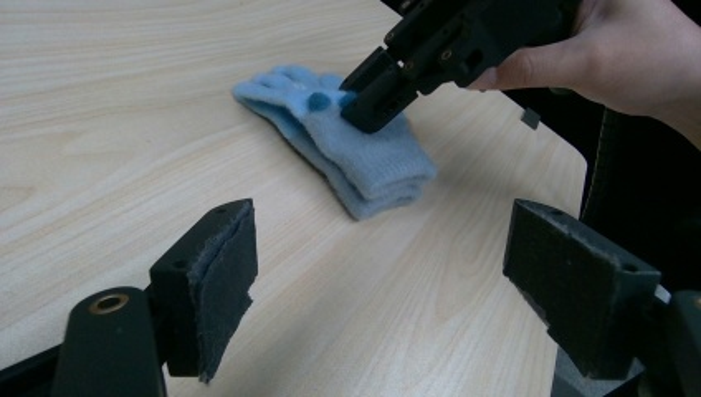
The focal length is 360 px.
Operator: what is distance of the light blue knitted glove at pixel (372, 162) to the camera
Robot: 19.9 centimetres
Operator: Could you figure out which of the spot at (268, 301) and the spot at (539, 339) is farther away?
Robot: the spot at (539, 339)
Operator: Is it more than 63 centimetres from the camera to the spot at (551, 194)? (Y/N)
Robot: N
Operator: Which of the spot at (414, 354) or the spot at (415, 280) is the shorter distance from the camera?
Robot: the spot at (414, 354)
Operator: The light blue knitted glove at pixel (372, 162) and the spot at (551, 194): distance?
Robot: 22.1 centimetres
Operator: Depth estimate for the spot at (389, 88), please.
Robot: 19.1 centimetres
Operator: I'd like the distance from the camera to the spot at (227, 308).
Robot: 8.0 centimetres
